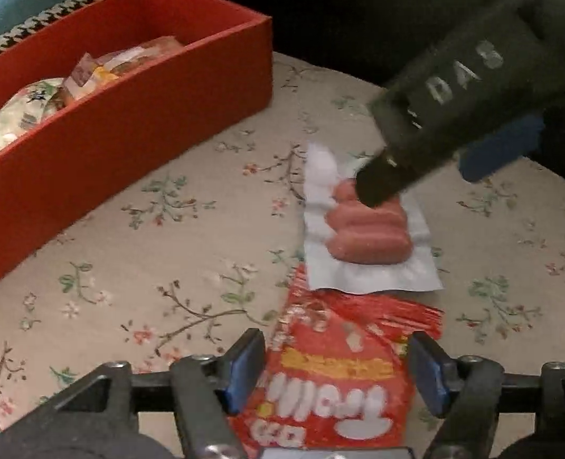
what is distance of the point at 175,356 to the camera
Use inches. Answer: Roughly 6.8 inches.
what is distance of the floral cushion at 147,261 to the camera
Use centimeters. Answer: That's 20.3 centimeters.
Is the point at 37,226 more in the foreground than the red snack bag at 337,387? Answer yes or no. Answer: No.
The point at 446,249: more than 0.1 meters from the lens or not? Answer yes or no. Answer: Yes.
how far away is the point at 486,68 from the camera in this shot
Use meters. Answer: About 0.071 meters.
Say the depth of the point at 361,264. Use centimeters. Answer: Approximately 19.6 centimeters.
